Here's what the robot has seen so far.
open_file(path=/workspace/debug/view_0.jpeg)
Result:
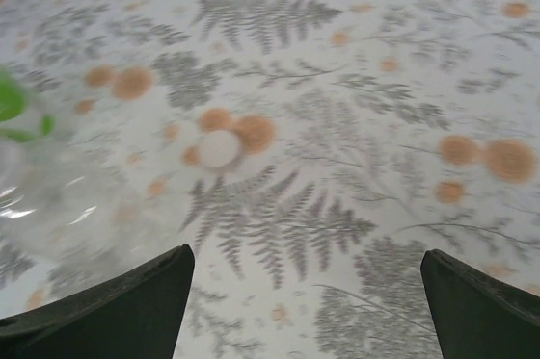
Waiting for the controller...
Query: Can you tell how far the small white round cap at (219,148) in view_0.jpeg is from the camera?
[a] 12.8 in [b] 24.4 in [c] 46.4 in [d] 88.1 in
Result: [a]
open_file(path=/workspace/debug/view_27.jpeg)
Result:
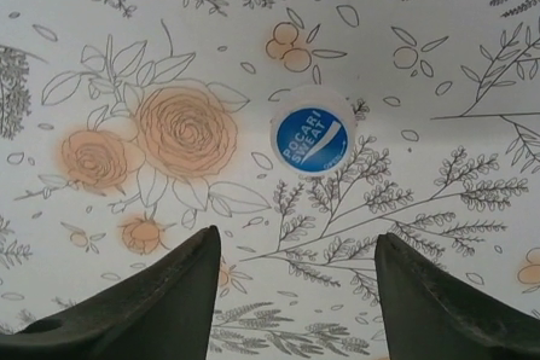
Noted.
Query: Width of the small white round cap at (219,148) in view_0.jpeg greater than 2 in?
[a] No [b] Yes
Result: [a]
